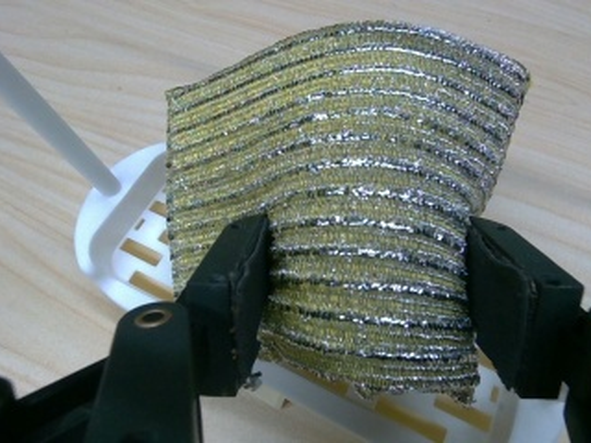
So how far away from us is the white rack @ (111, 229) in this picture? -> 14.7 centimeters
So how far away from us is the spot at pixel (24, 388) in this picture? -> 14.8 centimeters
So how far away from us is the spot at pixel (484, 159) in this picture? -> 9.2 centimeters
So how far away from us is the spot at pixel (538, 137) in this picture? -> 17.5 centimeters
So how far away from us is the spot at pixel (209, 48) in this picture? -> 22.2 centimeters
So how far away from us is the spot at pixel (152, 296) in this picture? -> 14.6 centimeters
